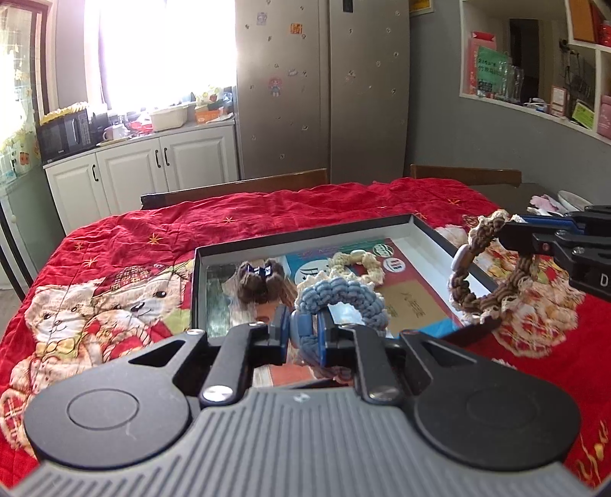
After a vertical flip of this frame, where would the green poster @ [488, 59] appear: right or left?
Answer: right
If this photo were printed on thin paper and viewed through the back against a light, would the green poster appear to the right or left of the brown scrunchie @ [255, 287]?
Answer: left
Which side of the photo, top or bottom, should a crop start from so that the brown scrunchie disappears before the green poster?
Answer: bottom
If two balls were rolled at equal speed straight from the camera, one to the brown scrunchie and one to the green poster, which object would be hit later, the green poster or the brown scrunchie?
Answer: the green poster
